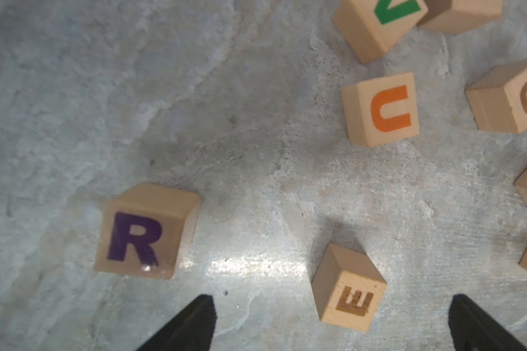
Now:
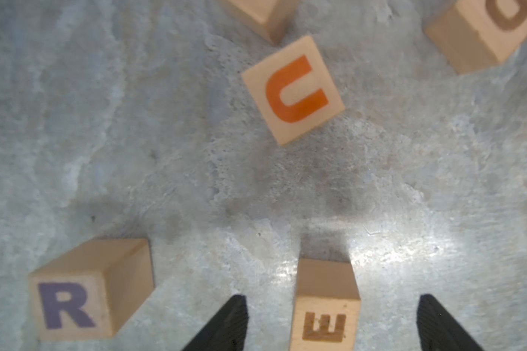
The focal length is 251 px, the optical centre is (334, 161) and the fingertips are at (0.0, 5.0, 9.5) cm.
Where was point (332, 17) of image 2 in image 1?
[408, 58]
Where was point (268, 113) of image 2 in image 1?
[368, 119]
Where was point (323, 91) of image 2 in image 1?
[409, 115]
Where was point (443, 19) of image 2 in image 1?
[487, 90]
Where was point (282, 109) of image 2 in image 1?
[378, 120]
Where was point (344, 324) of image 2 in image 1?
[370, 301]
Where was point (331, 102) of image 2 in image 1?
[412, 126]
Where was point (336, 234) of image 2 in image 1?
[363, 229]
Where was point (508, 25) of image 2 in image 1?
out of view
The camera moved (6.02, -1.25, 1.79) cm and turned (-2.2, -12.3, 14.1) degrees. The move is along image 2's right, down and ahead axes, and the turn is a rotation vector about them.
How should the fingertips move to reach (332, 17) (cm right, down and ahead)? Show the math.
Same point in image 1: (408, 58)
Lens distortion: small
Without the rotation = (408, 58) rotated by (2.2, 12.3, -14.1) degrees = (440, 14)
Shift in x = 440 − 332 = 108 px
Pixels from centre = 440 − 334 = 106 px
Depth = (focal length × move right − pixels from centre × move ahead) ÷ shift = (251 × 6.02 − 106 × 1.79) ÷ 108 = (1511.02 − 189.74) ÷ 108 = 1321.28 ÷ 108 = 12.2 cm
Right of the camera ≈ -0.1 cm
Down from the camera ≈ -6.6 cm
From the fingertips = (right, down, depth) − fingertips = (-0.1, -6.6, 12.2) − (0.0, 5.0, 9.5) = (-0.1, -11.6, 2.7) cm
Would closing now pinch that exact spot? no
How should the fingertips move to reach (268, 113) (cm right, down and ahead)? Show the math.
Same point in image 1: (368, 119)
Lens distortion: small
Without the rotation = (368, 119) rotated by (2.2, 12.3, -14.1) degrees = (412, 92)
Shift in x = 412 − 268 = 144 px
Pixels from centre = 412 − 334 = 78 px
Depth = (focal length × move right − pixels from centre × move ahead) ÷ shift = (251 × 6.02 − 78 × 1.79) ÷ 144 = (1511.02 − 139.62) ÷ 144 = 1371.4 ÷ 144 = 9.5 cm
Right of the camera = (x − centre x) × depth ÷ focal length = (268 − 334) × 9.5 ÷ 251 = -2.5 cm
Down from the camera = (y − centre y) × depth ÷ focal length = (113 − 161) × 9.5 ÷ 251 = -1.8 cm
From the fingertips = (right, down, depth) − fingertips = (-2.5, -1.8, 9.5) − (0.0, 5.0, 9.5) = (-2.5, -6.8, 0.0) cm
Would closing now pinch that exact spot? no
